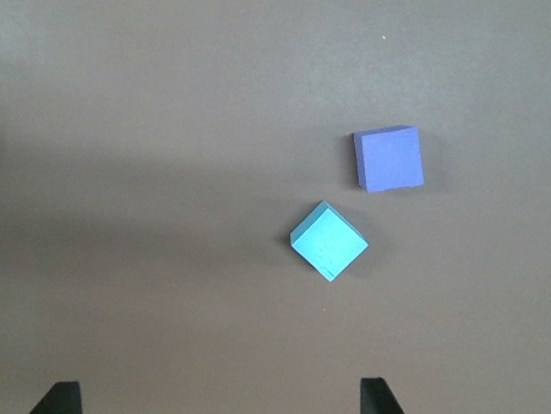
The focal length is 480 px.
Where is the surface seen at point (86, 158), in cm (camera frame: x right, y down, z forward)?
(-23.0, -5.9, 56.5)

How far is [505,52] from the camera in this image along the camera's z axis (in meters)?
0.53

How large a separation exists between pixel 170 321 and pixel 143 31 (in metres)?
0.35

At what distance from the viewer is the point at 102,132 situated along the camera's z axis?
0.56m

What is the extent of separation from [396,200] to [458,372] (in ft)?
0.78

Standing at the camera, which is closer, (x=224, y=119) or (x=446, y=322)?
(x=224, y=119)

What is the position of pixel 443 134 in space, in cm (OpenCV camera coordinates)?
(19.2, -8.3, 55.1)

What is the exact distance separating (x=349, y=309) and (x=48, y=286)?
384 mm

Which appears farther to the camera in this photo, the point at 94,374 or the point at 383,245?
the point at 94,374

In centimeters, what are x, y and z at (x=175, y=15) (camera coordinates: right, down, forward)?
(-11.4, -21.8, 53.4)

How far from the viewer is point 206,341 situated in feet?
1.97

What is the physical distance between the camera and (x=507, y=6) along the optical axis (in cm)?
52.6

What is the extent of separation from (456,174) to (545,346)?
0.24 meters

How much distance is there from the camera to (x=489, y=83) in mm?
541

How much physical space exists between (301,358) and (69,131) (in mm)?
402

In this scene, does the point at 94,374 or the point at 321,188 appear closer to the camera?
the point at 321,188

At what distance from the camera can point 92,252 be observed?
585mm

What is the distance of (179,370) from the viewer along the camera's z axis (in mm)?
608

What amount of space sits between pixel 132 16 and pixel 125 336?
1.287 feet

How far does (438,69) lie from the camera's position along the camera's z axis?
1.768 ft

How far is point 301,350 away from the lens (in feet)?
1.97
